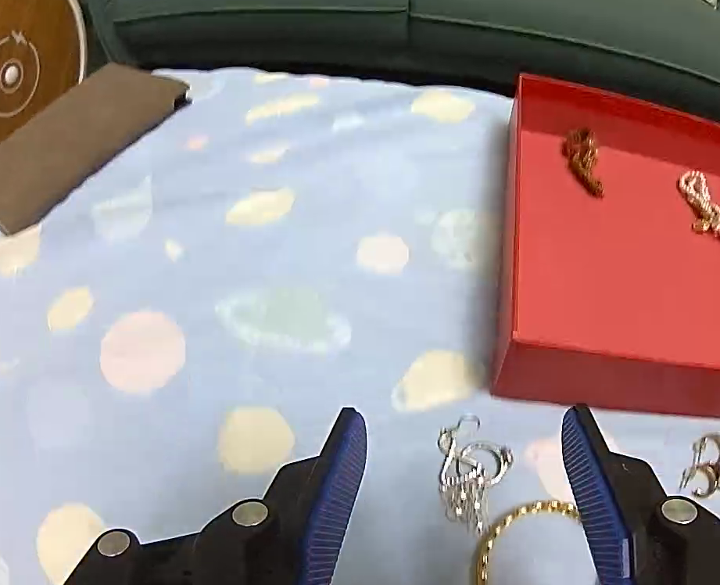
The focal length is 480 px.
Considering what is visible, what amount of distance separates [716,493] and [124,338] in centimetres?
31.0

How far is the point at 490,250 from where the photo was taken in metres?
0.270

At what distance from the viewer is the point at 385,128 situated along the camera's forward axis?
0.350 meters

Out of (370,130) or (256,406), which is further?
(370,130)

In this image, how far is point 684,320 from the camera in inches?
9.09

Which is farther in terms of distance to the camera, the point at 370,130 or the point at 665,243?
the point at 370,130

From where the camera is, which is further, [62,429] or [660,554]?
[62,429]

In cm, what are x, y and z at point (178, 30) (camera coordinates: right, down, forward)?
(-42.3, -55.4, 89.5)

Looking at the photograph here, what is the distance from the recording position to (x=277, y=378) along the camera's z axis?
0.225m

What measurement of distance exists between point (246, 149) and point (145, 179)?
0.079 metres

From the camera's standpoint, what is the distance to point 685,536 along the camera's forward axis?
57mm

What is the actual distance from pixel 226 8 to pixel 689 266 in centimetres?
94.7

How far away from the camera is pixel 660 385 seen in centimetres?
17.5

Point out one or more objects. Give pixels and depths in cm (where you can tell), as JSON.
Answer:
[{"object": "red tray", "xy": [698, 371], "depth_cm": 16.1}, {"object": "gold bangle", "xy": [528, 570]}, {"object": "blanket", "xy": [152, 258], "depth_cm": 27.7}]

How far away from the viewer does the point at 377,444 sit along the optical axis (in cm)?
20.2

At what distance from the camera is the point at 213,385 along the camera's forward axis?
0.223 metres

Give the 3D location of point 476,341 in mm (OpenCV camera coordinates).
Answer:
(57, 24, 232)

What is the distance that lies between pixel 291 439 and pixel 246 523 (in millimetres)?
133
